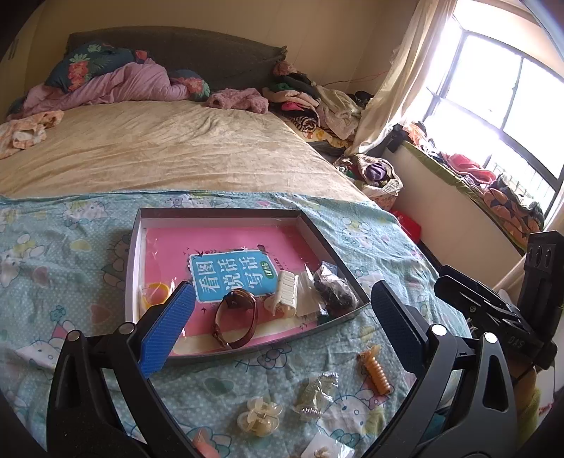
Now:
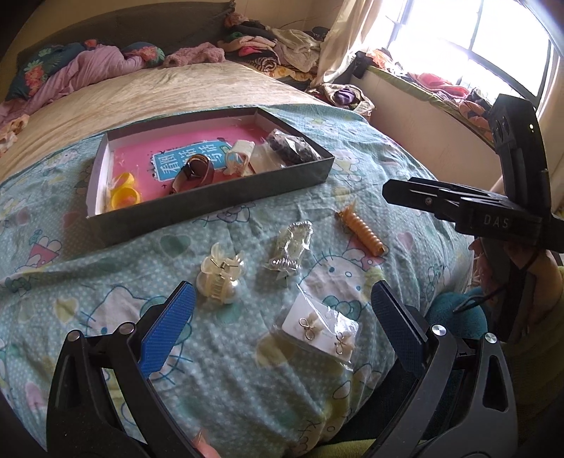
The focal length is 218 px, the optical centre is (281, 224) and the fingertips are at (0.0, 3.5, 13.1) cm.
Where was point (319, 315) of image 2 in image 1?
[329, 448]
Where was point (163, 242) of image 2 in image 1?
[208, 383]
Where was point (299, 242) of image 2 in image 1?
[325, 394]
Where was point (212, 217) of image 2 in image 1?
[252, 361]
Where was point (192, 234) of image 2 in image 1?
[235, 380]
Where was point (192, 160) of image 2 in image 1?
[235, 293]
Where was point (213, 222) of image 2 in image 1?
[253, 368]
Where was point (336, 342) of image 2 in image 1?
out of view
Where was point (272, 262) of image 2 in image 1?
[301, 409]
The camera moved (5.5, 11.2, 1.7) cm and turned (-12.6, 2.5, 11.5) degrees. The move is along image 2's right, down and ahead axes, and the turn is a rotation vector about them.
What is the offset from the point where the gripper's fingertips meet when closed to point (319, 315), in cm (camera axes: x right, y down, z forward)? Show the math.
In image 1: (329, 448)
Lens distortion: too large to triangulate
Depth ≈ 16.1 cm
Right of the camera ≈ 3.1 cm
Down from the camera ≈ 7.3 cm
From the fingertips = (right, down, depth) - fingertips = (3.1, 7.3, 16.1) - (0.0, 3.5, 13.1) = (3.1, 3.8, 3.0) cm
Is that point where the fingertips would close? no
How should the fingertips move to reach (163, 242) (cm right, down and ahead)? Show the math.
In image 1: (208, 383)
Lens distortion: too large to triangulate
Depth ≈ 17.4 cm
Right of the camera ≈ -10.5 cm
Down from the camera ≈ 1.6 cm
From the fingertips = (right, down, depth) - fingertips = (-10.5, 1.6, 17.4) - (0.0, 3.5, 13.1) = (-10.5, -1.9, 4.3) cm
Is that point where the fingertips would close? no
